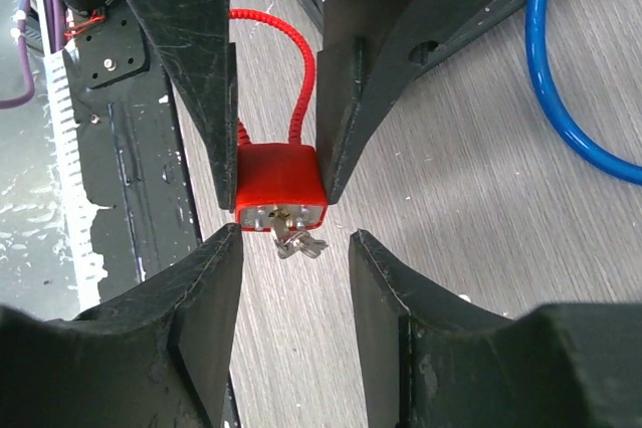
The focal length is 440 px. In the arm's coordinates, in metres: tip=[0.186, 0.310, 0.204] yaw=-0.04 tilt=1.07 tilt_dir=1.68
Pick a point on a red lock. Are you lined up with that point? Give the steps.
Red lock: pixel (278, 187)
Going straight down, the gripper lands at: (303, 238)
Gap right in the picture ~ -0.008 m
Gap up in the picture ~ 0.018 m
Picture right, in the arm's axes = (cos(yaw), sin(yaw)) = (cos(-0.04), sin(-0.04)) = (0.999, -0.040)
Picture up, in the arm's axes = (-sin(yaw), cos(yaw)) = (0.040, 0.999)
Move = gap right * picture right + gap up * picture up = -0.008 * (0.999, -0.040) + 0.018 * (0.040, 0.999) = (-0.007, 0.018) m
Goal = tip + move = (0.186, 0.310) + (-0.007, 0.018) = (0.179, 0.328) m
Length of the move = sqrt((-0.007)**2 + 0.018**2) = 0.019 m
Lined up (within 0.02 m)? 0.019 < 0.02, so yes
